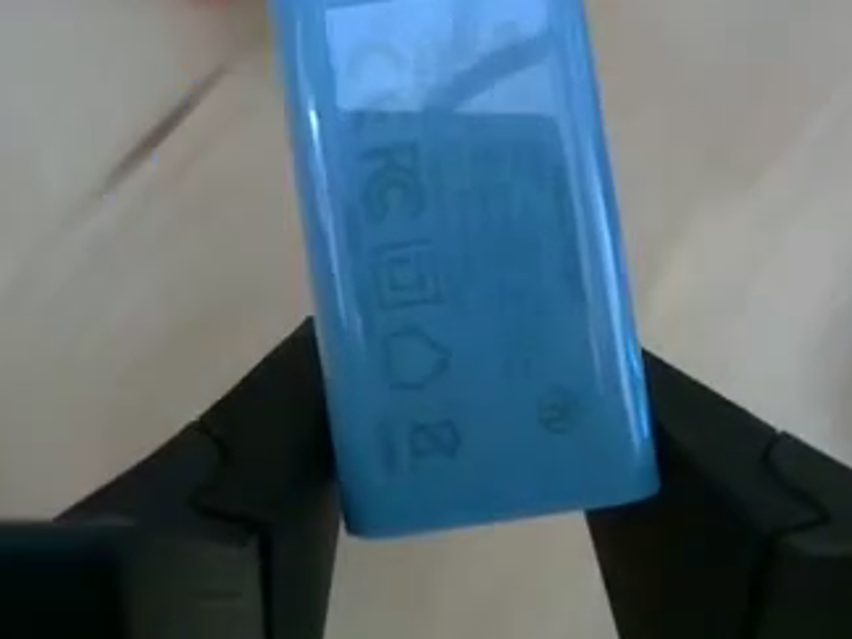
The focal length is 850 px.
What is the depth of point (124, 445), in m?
0.134
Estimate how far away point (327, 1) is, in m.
0.076
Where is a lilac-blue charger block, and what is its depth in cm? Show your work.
Position in the image: (453, 201)
Endpoints: (302, 221), (611, 172)
Size in the image = √((611 - 302)² + (221 - 172)²) = 313 px
Real size ≈ 2.8 cm
Distance from the camera = focal length · real size / size in the image = 850 · 2.8 / 313 = 7.6 cm
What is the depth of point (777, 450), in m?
0.070
